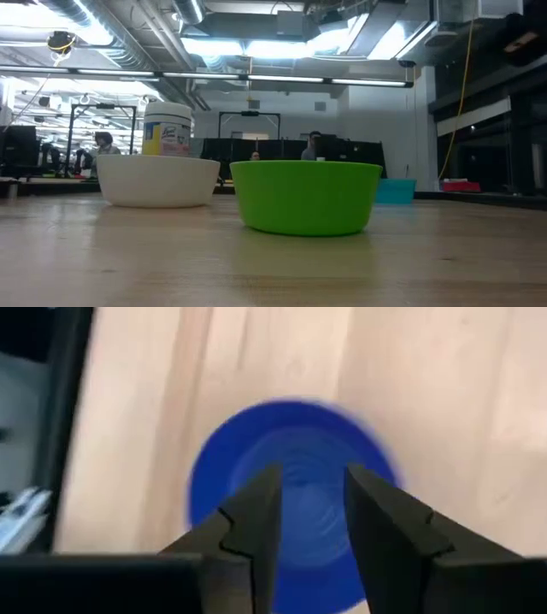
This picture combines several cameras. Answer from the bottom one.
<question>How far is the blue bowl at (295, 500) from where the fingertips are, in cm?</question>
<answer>12.5 cm</answer>
